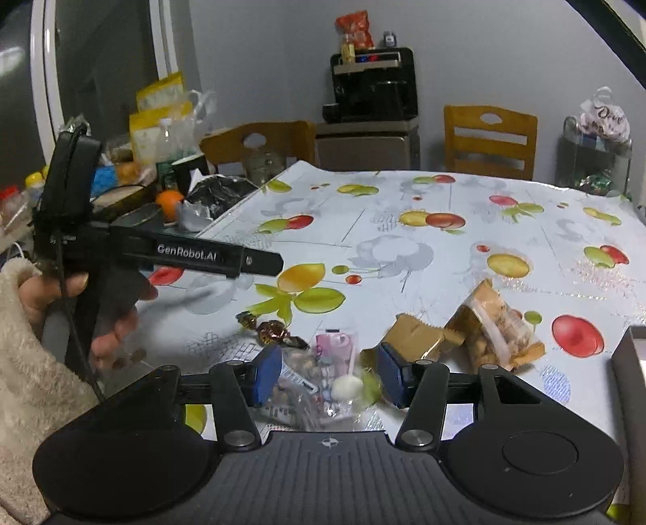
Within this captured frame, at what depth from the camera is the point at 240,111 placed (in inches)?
46.94

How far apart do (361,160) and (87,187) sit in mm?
1117

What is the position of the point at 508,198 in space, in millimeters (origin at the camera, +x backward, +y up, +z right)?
(-471, 140, 324)

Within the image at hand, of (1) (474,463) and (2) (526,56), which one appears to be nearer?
(1) (474,463)

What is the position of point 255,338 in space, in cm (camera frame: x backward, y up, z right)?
(-26.7, -5.8, -6.9)

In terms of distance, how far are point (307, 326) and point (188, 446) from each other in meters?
0.225

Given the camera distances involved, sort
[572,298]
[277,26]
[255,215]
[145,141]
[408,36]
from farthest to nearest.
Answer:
[277,26] > [408,36] > [145,141] > [255,215] > [572,298]

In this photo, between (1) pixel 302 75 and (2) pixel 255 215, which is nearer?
(2) pixel 255 215

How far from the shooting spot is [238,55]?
1.064 meters

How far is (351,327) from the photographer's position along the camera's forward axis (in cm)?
26.5

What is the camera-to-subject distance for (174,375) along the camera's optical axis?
81mm

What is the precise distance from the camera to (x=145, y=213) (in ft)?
1.649

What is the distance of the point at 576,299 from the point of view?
239mm

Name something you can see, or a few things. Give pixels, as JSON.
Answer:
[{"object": "clear snack bag", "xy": [319, 376]}]

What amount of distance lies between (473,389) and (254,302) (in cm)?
26.2

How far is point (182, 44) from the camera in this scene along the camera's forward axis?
0.853 meters

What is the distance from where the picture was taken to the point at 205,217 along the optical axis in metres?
0.490

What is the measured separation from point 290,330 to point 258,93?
142.1 centimetres
